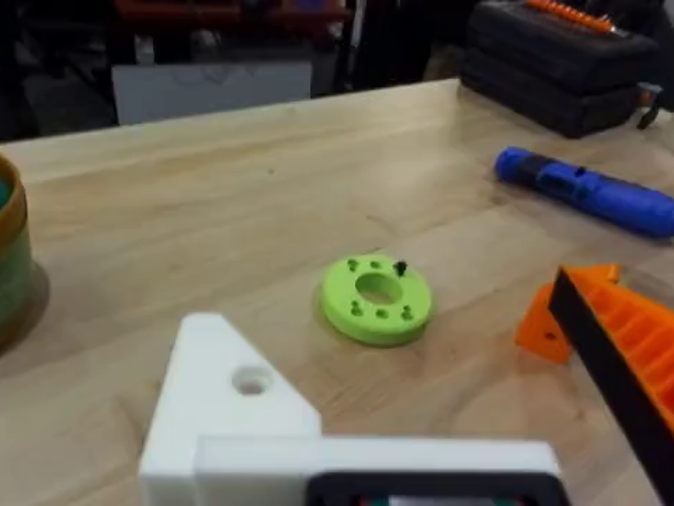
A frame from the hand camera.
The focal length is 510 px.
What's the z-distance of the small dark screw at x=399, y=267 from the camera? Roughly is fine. 42 cm
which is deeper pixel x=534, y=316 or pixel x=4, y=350 pixel x=534, y=316
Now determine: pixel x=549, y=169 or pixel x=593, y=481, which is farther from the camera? pixel x=549, y=169
